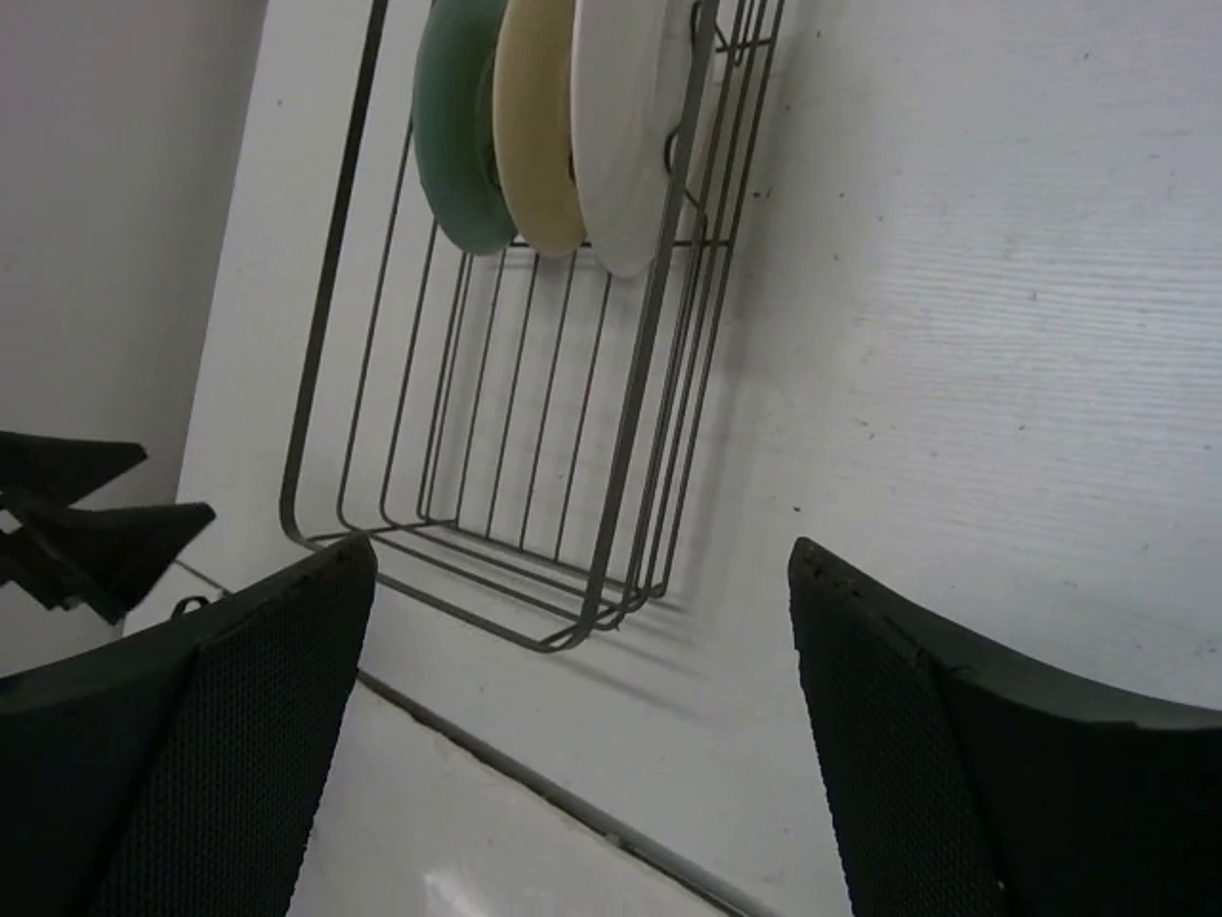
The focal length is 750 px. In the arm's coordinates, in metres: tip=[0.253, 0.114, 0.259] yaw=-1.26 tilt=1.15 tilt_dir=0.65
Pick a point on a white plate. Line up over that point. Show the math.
White plate: pixel (631, 42)
Where the gripper would land: (916, 572)
Gap right in the image ≈ -0.054 m
Gap up in the image ≈ 0.197 m
Image right, in the arm's axes = (cos(yaw), sin(yaw)) = (cos(-1.26), sin(-1.26)) = (0.306, -0.952)
Image up, in the arm's axes = (-sin(yaw), cos(yaw)) = (0.952, 0.306)
Move = gap right × image right + gap up × image up = -0.054 × (0.306, -0.952) + 0.197 × (0.952, 0.306) = (0.171, 0.112) m
New position = tip + move = (0.253, 0.114) + (0.171, 0.112) = (0.424, 0.226) m
Length of the move = √(0.171² + 0.112²) = 0.204 m
Lined up already (within 0.02 m)? 0.204 ≥ 0.02, so no
